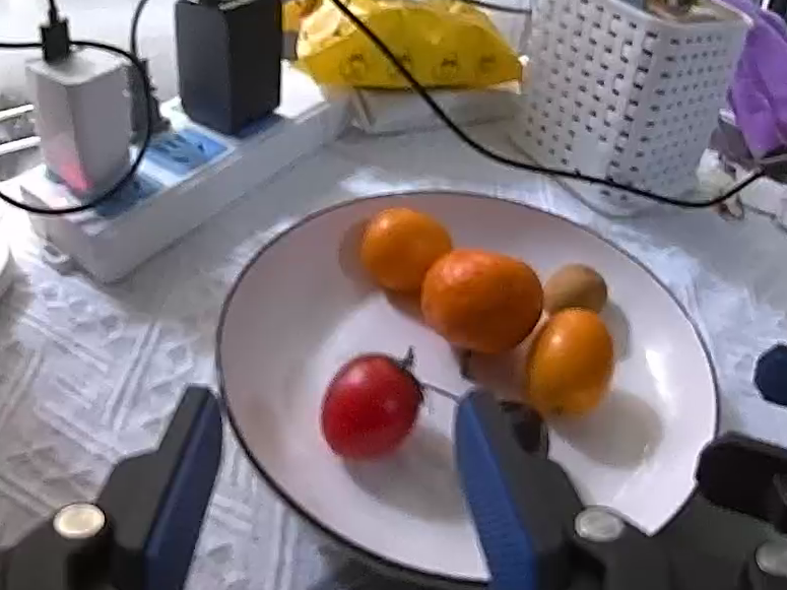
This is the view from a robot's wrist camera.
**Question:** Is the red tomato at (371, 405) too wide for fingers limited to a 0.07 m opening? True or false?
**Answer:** False

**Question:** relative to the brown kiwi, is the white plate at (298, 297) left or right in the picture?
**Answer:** Left

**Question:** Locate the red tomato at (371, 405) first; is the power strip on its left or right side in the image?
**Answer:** Left

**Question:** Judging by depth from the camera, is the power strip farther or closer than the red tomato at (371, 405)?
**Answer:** Farther

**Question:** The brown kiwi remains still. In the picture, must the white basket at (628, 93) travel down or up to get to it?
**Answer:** Down

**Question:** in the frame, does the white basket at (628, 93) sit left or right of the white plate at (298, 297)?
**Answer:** Right

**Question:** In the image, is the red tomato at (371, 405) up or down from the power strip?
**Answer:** Down

